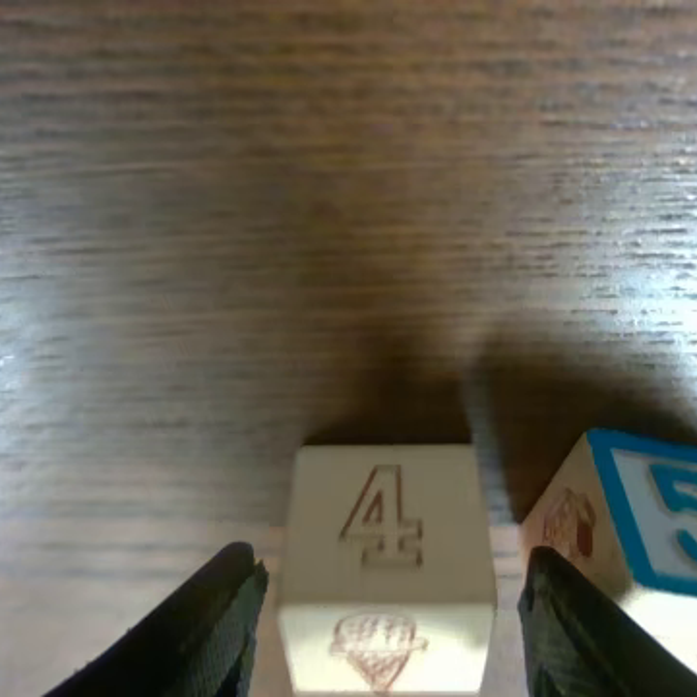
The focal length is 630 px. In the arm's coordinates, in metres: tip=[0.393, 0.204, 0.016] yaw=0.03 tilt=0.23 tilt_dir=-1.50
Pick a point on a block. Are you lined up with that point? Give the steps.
Block: pixel (386, 610)
Spot straight below the gripper: (386, 576)
Error right in the picture ~ 0.000 m
Error up in the picture ~ 0.007 m (as if seen from straight overhead; perspective puts the point's pixel below the landing spot)
Picture right, in the arm's axes = (cos(yaw), sin(yaw)) = (cos(0.03), sin(0.03)) = (1.000, 0.030)
Picture up, in the arm's axes = (-sin(yaw), cos(yaw)) = (-0.030, 1.000)
Move = error right * picture right + error up * picture up = 0.000 * (1.000, 0.030) + 0.007 * (-0.030, 1.000) = (0.000, 0.007) m
Goal = tip + move = (0.393, 0.204) + (0.000, 0.007) = (0.393, 0.211) m
Distance to move = sqrt(0.000**2 + 0.007**2) = 0.007 m
Lined up (within 0.02 m)? 0.007 < 0.02, so yes
